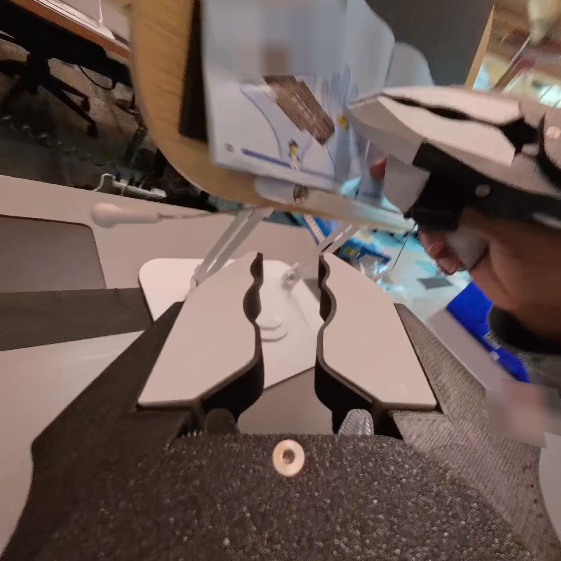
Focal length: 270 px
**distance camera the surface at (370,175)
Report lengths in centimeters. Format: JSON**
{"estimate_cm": 18.5}

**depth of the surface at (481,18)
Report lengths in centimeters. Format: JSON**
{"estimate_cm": 22.5}

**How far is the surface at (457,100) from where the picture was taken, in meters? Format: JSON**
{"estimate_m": 0.143}

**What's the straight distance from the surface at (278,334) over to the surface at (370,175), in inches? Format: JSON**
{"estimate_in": 7.4}

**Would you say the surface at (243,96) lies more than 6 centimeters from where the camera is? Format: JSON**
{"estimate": true}

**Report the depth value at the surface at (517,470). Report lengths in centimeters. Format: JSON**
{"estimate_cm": 5.0}

